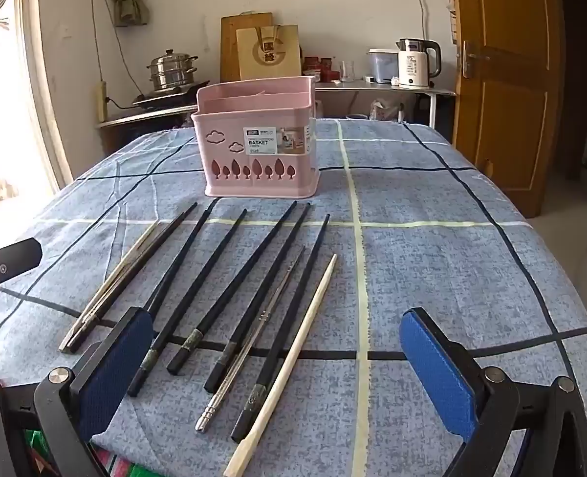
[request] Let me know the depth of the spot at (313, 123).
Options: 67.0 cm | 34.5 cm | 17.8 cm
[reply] 34.5 cm
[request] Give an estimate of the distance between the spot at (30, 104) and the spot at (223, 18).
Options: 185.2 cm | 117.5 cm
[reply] 117.5 cm
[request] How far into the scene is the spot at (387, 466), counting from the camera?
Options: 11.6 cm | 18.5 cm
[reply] 11.6 cm
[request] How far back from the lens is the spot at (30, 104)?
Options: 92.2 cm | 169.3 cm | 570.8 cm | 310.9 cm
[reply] 92.2 cm
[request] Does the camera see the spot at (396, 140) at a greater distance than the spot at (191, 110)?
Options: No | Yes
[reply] No
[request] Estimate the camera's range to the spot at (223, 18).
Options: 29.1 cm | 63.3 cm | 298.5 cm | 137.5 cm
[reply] 137.5 cm
